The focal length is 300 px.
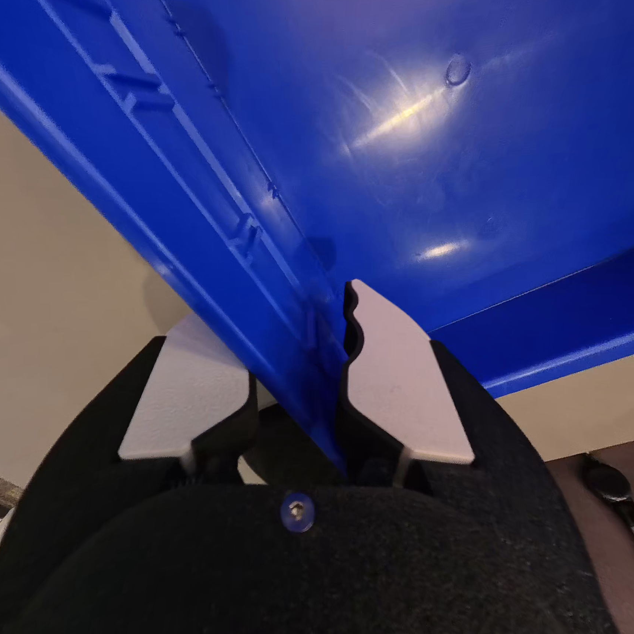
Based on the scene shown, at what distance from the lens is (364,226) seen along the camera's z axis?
15.8 centimetres

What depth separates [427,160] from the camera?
142mm

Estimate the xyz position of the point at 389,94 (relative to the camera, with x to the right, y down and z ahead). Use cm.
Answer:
(3.1, -9.6, 12.6)

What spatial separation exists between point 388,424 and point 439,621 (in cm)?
3.2

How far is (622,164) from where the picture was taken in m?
0.149

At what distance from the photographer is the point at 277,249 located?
0.117 metres

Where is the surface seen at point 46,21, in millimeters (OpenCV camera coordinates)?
(-52, -56, 51)

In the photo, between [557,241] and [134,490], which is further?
[557,241]

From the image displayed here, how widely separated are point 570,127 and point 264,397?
0.799 feet

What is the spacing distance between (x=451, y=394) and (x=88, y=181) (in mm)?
92

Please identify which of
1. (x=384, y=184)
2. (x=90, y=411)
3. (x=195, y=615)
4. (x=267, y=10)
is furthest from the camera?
(x=384, y=184)

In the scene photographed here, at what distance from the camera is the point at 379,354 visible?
89 millimetres

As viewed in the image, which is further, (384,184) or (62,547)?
(384,184)

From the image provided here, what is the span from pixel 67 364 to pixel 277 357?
21.2 cm

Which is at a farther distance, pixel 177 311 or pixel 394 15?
pixel 177 311

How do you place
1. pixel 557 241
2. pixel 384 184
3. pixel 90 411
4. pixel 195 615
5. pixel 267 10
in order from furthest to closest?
pixel 557 241, pixel 384 184, pixel 267 10, pixel 90 411, pixel 195 615

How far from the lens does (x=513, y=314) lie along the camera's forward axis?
18.1 centimetres

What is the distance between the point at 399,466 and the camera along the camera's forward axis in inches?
2.62

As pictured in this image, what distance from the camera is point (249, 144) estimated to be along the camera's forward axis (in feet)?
0.426

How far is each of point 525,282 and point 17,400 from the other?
376mm

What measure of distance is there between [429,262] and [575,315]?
0.256 ft

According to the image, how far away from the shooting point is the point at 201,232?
0.243 feet

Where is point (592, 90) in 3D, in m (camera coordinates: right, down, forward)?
(0.118, -0.098, 0.131)
